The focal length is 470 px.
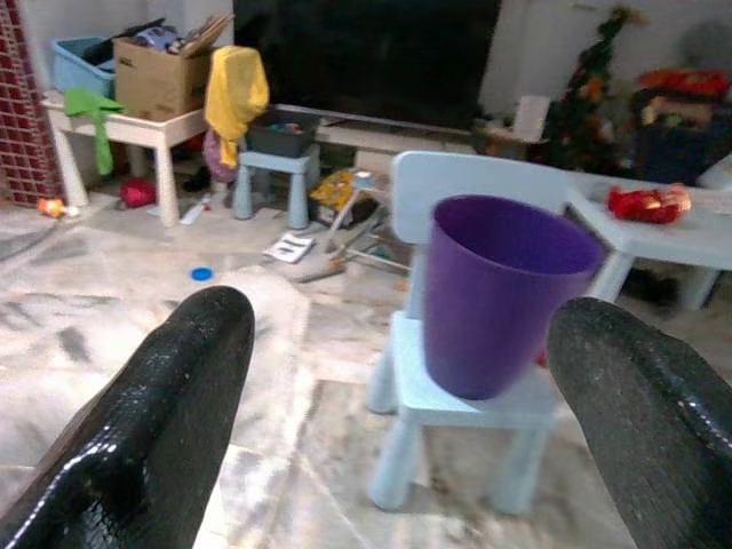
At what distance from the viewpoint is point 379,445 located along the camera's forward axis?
104.9 cm

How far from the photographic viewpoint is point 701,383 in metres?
0.066

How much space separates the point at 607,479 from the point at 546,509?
3.454 ft

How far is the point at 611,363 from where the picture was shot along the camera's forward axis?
7.8 centimetres

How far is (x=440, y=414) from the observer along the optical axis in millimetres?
801

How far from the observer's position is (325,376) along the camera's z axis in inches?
47.66

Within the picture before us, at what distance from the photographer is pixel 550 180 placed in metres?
0.940

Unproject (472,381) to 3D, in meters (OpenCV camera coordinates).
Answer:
(0.182, 0.185, 0.803)

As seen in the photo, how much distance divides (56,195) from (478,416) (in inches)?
68.82

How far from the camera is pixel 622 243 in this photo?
1.150 meters

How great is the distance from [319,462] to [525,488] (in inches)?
16.70

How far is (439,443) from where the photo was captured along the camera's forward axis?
1.076 meters

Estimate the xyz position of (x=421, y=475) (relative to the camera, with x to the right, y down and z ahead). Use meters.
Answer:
(0.115, 0.432, 0.998)

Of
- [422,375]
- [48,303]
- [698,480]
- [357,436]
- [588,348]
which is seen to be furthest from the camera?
[48,303]

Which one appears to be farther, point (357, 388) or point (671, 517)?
point (357, 388)

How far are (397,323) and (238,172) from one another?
1108 millimetres

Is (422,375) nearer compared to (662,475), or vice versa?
(662,475)

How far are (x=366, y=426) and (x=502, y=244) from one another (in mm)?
529

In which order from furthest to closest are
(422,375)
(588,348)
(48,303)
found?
(48,303), (422,375), (588,348)

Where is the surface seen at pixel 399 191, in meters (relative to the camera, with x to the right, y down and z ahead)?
(0.063, -0.164, 0.921)

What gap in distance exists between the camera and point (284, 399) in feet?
3.705

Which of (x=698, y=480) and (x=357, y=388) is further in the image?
(x=357, y=388)

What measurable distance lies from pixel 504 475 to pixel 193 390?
3.259 feet
